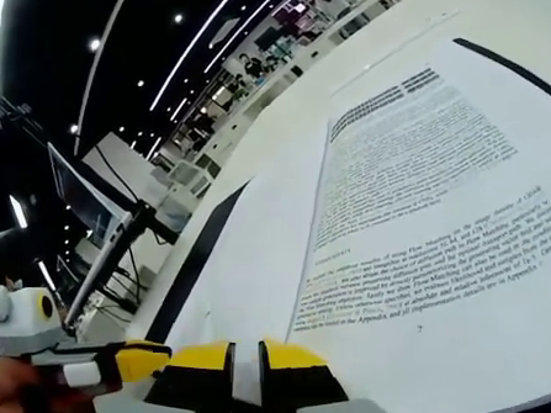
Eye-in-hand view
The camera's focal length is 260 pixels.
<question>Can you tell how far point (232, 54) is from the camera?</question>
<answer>539 cm.</answer>
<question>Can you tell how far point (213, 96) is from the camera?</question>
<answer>530 cm.</answer>
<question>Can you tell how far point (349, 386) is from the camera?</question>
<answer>8 cm.</answer>
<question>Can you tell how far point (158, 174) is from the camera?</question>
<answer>369 cm.</answer>
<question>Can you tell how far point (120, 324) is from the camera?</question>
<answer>124 cm.</answer>
